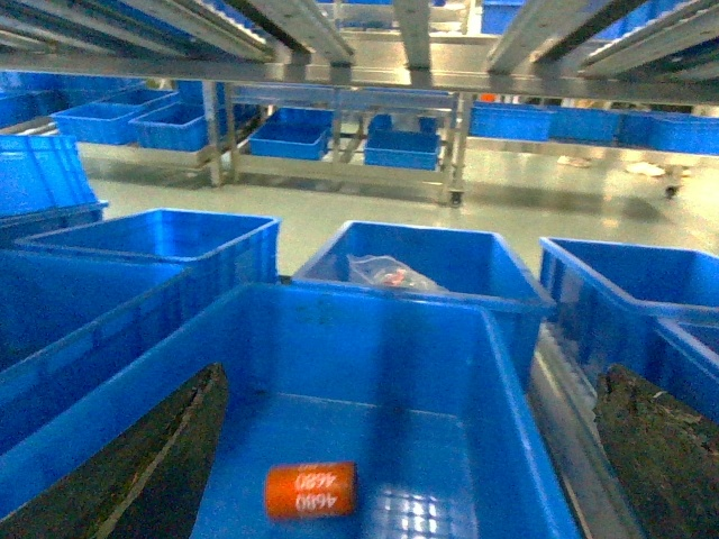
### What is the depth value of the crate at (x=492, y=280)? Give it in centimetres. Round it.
Roughly 94cm from the viewpoint.

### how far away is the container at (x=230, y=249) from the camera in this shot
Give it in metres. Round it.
About 0.79m.

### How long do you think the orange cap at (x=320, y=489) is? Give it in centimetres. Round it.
Maybe 8cm.

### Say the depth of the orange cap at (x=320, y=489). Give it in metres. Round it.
It's roughly 0.42m from the lens.

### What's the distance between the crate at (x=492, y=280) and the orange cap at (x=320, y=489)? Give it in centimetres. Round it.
Roughly 63cm.

